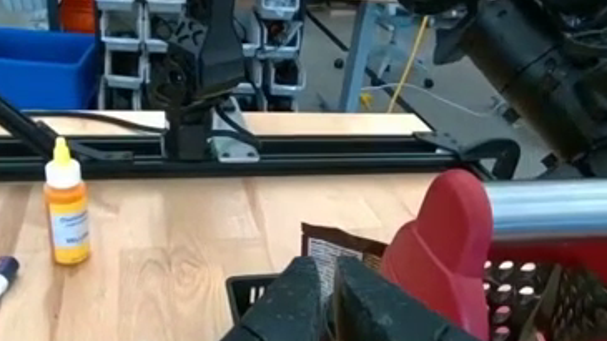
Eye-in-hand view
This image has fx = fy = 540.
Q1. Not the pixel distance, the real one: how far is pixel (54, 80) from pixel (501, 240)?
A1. Approximately 2.1 m

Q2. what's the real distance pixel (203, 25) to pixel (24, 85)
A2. Approximately 1.7 m

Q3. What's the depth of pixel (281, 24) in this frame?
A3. Approximately 2.3 m

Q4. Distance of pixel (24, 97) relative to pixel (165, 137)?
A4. Approximately 1.7 m

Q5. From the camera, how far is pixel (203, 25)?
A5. Approximately 0.5 m

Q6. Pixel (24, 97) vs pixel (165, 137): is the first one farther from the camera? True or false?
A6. True

